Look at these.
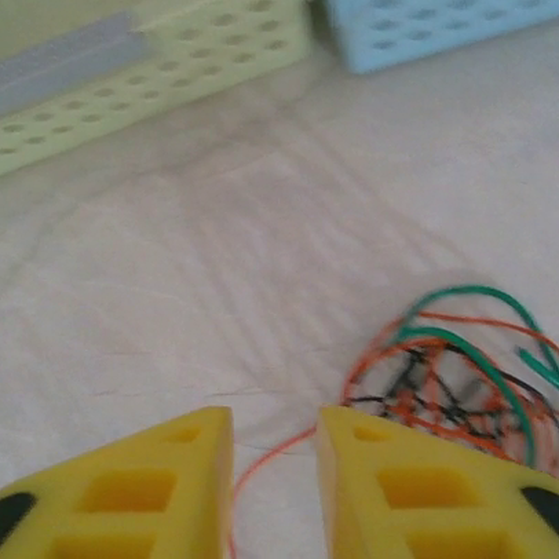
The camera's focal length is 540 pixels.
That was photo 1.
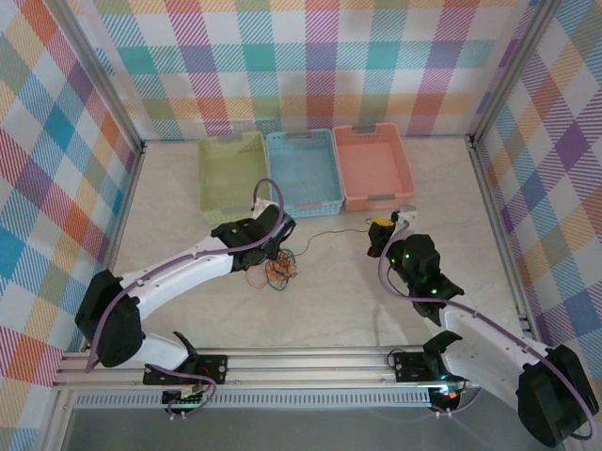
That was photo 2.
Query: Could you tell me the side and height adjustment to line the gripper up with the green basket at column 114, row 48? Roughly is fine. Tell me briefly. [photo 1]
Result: Just 5cm left and 5cm up.
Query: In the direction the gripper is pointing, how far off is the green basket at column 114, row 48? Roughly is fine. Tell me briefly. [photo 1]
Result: 12cm along the approach axis.
